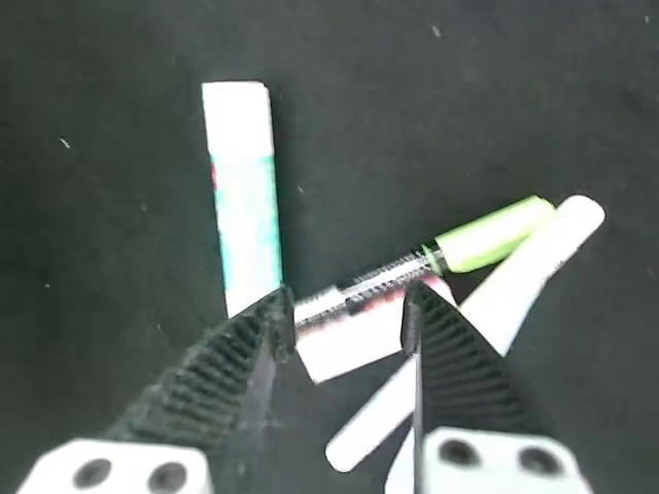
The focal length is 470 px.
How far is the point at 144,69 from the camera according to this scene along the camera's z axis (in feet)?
0.522

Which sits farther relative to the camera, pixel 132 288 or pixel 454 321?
pixel 132 288

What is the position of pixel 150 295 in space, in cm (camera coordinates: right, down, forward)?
(-6.7, 2.1, 18.3)

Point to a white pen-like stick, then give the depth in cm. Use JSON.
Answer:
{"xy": [515, 279], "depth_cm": 16.3}

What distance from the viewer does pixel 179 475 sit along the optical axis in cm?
7.6

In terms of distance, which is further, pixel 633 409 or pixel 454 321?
pixel 633 409

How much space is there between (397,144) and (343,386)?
0.101 meters

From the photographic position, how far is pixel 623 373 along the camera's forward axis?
7.54 inches

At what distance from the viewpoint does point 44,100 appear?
0.533 ft

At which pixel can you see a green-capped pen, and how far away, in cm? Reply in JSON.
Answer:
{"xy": [493, 233], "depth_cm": 16.4}

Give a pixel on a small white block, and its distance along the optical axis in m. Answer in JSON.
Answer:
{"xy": [345, 345], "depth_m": 0.178}

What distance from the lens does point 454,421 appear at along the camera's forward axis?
85mm

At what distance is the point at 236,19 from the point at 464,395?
13.3cm

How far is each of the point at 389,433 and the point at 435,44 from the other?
0.155m

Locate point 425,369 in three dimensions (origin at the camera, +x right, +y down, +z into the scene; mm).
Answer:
(21, 27, 98)

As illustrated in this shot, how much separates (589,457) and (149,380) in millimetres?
191

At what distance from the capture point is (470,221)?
174 millimetres

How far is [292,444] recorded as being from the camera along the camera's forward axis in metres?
0.202

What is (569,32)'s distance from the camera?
15.4cm
